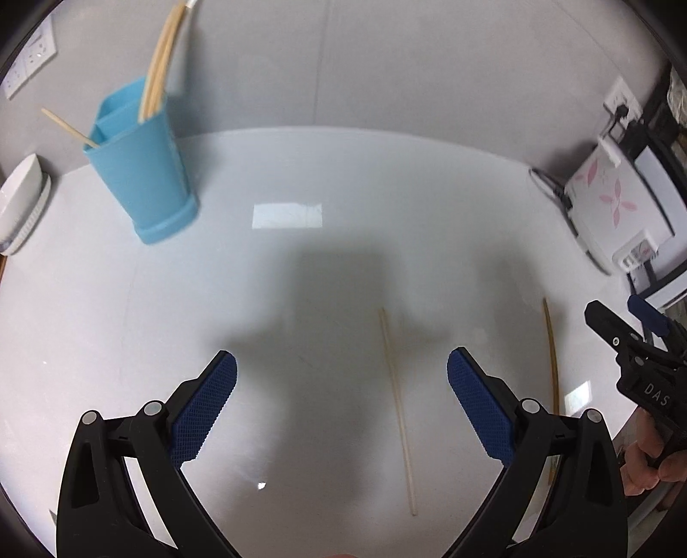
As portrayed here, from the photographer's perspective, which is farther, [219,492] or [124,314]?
[124,314]

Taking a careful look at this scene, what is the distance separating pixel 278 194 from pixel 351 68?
186 mm

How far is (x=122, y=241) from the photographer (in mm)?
216

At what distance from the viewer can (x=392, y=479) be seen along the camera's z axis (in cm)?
17.4

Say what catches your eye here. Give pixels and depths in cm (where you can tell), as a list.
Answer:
- white counter [301,279]: 23.3 cm
- paler chopstick [399,408]: 20.1 cm
- blue utensil holder [144,170]: 14.3 cm
- white bowl [22,202]

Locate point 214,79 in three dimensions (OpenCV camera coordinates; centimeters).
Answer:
(-15.3, -24.5, 22.2)

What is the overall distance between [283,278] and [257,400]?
10.8 centimetres

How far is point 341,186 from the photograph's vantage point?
285 mm

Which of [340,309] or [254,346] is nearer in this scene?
[254,346]

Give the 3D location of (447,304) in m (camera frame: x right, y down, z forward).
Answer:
(0.105, 0.022, 0.249)

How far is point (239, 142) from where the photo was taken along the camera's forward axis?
29.4 centimetres

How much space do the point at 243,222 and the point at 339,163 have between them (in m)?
0.140

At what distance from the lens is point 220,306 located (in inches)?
8.33

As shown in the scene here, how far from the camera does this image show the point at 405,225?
279 mm

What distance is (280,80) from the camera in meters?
0.249

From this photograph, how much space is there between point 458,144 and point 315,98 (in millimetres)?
247

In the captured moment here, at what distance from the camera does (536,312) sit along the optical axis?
267mm

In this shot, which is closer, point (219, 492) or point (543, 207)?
point (219, 492)
